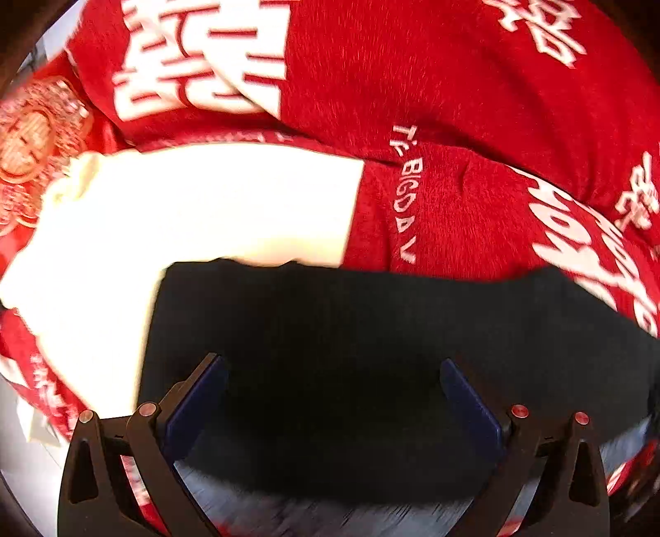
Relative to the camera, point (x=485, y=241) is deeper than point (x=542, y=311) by 8 centimetres.
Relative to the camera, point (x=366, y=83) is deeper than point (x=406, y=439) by 14 centimetres.
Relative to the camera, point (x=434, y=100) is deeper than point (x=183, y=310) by 11 centimetres.
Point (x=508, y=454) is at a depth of 5 centimetres.
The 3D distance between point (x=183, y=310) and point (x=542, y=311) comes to 26 centimetres.
